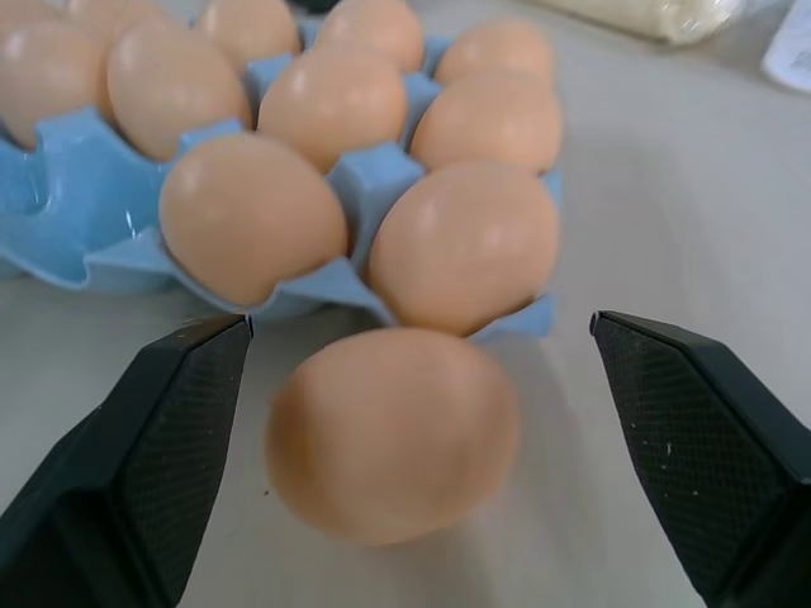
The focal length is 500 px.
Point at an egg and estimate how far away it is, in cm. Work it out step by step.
Pixel: (389, 431)
Edges: (265, 437), (517, 437)
Apparent size = 517 - 265 = 252 px
Actual size ≈ 4.4 cm
Depth = focal length · actual size / apparent size = 500 · 4.4 / 252 = 8.7 cm
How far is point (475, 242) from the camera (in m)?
0.103
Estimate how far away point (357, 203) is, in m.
0.129
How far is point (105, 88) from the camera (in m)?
0.151
